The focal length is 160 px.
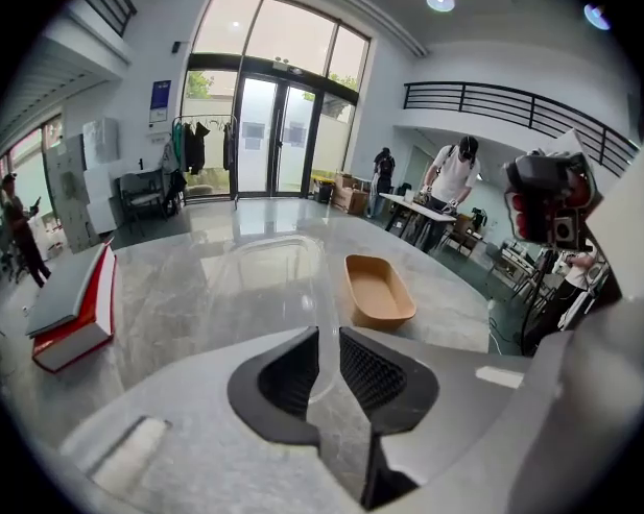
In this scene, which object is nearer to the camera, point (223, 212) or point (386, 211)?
point (223, 212)

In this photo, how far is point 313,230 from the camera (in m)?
0.544

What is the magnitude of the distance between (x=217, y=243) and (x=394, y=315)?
1.508ft

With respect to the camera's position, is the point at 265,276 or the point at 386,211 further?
the point at 386,211

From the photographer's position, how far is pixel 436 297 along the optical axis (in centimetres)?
35.5

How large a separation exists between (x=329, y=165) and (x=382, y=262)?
3.889 m

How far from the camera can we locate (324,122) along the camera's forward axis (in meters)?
2.827

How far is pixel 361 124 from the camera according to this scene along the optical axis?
290.5 centimetres

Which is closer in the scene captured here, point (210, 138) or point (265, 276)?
point (265, 276)

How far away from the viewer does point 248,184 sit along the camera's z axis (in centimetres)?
289.3

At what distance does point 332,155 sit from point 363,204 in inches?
56.75

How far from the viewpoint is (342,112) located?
2.819 m

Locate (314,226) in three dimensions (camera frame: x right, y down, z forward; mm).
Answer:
(-27, -113, 579)

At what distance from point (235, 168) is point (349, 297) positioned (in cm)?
333.4

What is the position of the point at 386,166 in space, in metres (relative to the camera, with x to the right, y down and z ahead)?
(1.335, -1.881, 2.829)

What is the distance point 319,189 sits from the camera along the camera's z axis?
3.481 meters

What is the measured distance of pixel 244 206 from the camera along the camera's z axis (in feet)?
8.686

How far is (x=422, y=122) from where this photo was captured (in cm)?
267.1

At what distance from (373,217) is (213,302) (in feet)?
12.212

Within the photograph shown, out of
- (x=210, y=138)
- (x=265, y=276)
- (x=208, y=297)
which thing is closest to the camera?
(x=208, y=297)

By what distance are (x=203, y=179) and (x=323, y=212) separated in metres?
2.444

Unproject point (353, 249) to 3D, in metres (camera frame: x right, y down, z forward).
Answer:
(0.098, -0.023, 0.487)

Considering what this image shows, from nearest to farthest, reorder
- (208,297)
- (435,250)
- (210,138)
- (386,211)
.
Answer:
(208,297)
(210,138)
(435,250)
(386,211)
